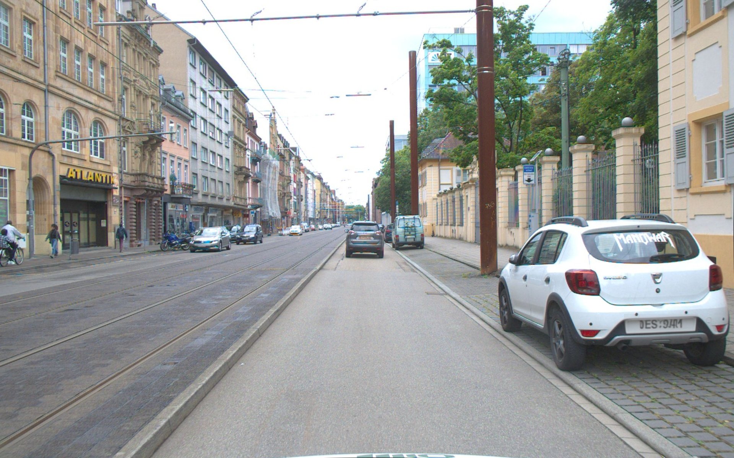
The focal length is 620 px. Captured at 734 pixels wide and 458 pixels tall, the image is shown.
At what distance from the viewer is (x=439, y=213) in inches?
2356

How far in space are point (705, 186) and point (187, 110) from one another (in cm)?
5352

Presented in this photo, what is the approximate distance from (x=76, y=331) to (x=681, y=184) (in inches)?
475

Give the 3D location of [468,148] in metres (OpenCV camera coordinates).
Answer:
(6.60, -5.07, 42.61)

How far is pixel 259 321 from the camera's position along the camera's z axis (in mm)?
8971

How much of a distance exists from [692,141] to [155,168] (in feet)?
144

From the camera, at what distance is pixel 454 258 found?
26.3 metres

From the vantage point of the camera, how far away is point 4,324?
920cm

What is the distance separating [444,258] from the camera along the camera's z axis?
27355mm

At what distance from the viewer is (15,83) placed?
2946 cm

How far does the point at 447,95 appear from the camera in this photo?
4397 centimetres

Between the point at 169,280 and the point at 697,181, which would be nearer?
the point at 697,181

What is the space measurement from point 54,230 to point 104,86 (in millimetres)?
12598

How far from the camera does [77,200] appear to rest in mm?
36345

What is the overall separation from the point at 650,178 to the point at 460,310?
826 centimetres

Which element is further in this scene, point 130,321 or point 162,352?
point 130,321

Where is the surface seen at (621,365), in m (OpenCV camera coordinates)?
(2.71, 1.46, 6.74)

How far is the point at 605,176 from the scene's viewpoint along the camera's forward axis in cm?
2022

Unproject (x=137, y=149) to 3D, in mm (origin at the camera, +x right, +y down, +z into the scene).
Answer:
(-16909, -5202, 44209)

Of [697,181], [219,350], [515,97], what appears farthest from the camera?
[515,97]

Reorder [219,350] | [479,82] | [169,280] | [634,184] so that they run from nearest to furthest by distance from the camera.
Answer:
[219,350], [169,280], [479,82], [634,184]

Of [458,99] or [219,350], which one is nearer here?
[219,350]

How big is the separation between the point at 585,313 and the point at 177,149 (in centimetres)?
5327
